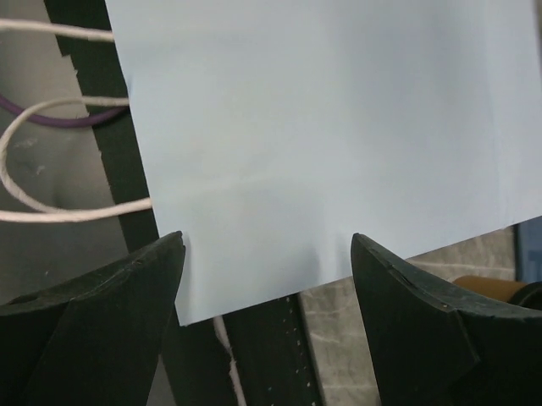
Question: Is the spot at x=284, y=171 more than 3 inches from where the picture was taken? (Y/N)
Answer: Y

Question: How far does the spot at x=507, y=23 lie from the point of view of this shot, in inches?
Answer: Around 8.5 inches.

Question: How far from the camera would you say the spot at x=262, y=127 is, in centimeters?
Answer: 16.9 centimeters, roughly.

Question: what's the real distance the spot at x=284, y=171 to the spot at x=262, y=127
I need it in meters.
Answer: Around 0.025 meters, point to point.

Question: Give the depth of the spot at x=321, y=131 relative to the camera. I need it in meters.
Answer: About 0.179 meters.

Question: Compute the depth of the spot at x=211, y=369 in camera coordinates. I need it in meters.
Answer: The spot at x=211, y=369 sits about 0.278 meters away.

